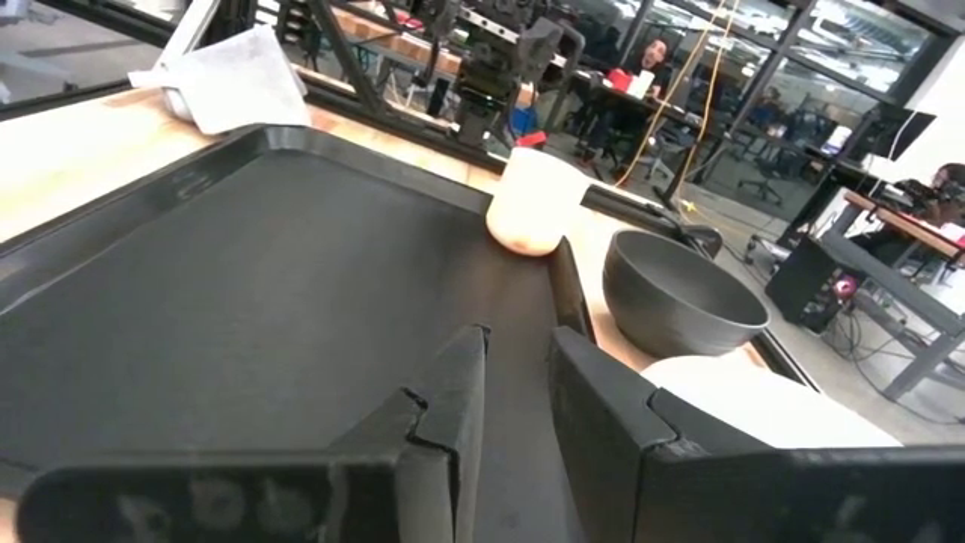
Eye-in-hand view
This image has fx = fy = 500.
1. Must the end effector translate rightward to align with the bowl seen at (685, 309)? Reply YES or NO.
YES.
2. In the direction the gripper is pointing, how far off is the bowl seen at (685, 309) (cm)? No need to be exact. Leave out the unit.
26
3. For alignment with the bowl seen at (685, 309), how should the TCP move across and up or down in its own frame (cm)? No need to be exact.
right by 15; down by 11
